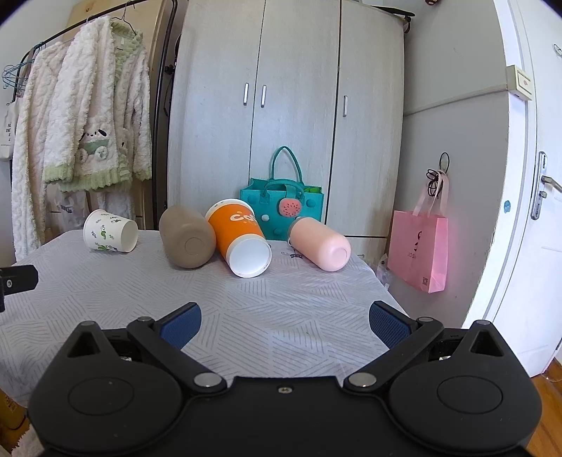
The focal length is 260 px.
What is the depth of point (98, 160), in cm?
66.1
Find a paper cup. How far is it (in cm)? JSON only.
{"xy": [108, 232], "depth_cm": 34.2}
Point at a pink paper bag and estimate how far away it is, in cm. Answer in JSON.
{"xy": [418, 251], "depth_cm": 87.7}
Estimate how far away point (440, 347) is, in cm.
7.2
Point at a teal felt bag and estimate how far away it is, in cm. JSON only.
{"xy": [278, 202], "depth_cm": 91.3}
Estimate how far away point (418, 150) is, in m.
1.013
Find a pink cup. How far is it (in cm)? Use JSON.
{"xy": [313, 238], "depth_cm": 40.3}
